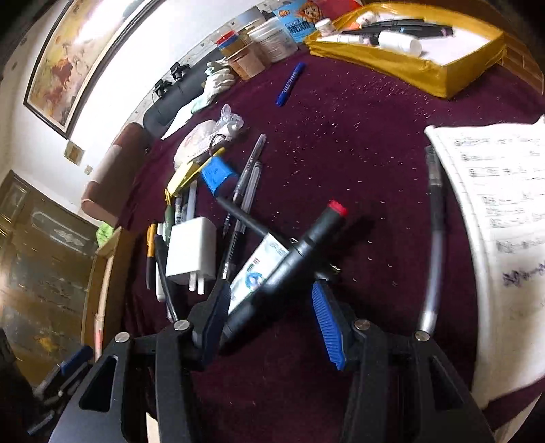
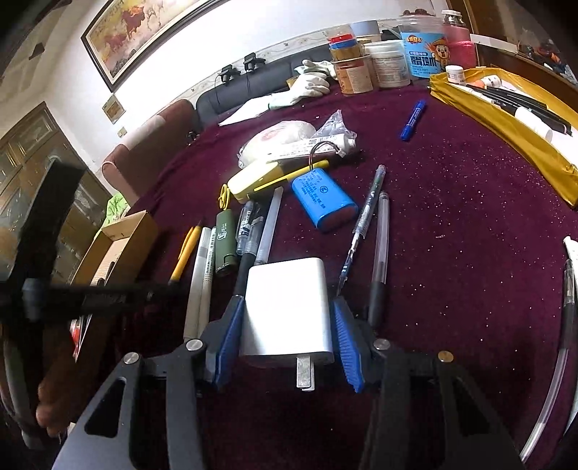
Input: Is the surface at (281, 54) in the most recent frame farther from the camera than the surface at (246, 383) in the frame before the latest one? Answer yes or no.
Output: yes
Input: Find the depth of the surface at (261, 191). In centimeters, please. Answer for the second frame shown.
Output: 22.1
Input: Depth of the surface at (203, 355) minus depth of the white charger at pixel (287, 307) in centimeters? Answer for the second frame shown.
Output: -3.8
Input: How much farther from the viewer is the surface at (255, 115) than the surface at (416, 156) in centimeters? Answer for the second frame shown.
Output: 30.4
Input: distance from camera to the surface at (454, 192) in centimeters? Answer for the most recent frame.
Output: 14.7
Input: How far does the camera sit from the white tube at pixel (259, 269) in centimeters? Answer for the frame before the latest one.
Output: 13.8
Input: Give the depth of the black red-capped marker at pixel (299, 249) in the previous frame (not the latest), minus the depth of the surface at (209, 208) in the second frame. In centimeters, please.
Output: -15.3
